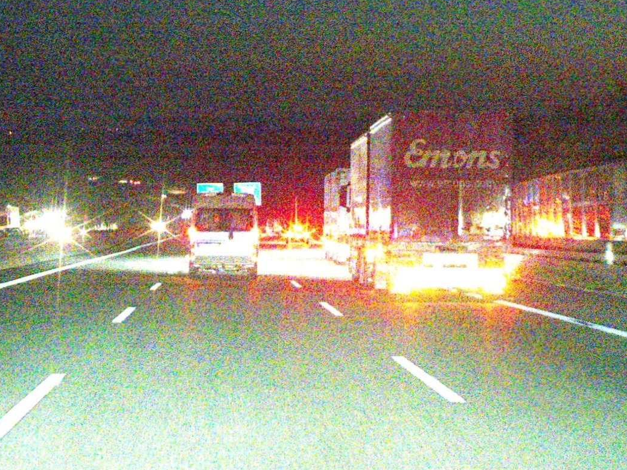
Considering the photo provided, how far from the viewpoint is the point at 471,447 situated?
14.7m

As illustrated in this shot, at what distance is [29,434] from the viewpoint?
1535cm

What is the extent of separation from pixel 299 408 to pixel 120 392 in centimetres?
204

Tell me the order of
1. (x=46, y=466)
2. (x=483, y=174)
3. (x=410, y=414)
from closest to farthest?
(x=46, y=466) < (x=410, y=414) < (x=483, y=174)

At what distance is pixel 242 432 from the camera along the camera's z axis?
15615 mm

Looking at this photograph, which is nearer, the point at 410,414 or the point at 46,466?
the point at 46,466

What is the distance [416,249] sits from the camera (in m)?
42.8

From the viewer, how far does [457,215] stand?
4224 centimetres

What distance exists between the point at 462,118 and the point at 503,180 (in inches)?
59.2

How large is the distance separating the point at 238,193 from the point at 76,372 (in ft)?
122

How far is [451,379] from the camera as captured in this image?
21.3m

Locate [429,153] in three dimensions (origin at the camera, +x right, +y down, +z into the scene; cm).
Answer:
(237, -165, 4223)

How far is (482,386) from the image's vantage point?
20491 mm

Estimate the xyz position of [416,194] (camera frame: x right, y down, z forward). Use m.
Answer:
(2.10, -0.81, 42.23)

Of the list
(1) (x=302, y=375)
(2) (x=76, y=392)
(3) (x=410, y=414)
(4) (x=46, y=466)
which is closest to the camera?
(4) (x=46, y=466)

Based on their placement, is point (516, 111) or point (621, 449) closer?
point (621, 449)

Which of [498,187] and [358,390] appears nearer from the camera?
[358,390]

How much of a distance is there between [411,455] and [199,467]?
1580mm

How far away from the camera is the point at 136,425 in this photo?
1603cm

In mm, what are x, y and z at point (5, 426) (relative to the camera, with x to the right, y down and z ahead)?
(-2365, 1458, 15801)

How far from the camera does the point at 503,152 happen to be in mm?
42255

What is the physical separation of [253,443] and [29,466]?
6.93 ft

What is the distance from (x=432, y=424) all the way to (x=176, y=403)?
2.73 metres
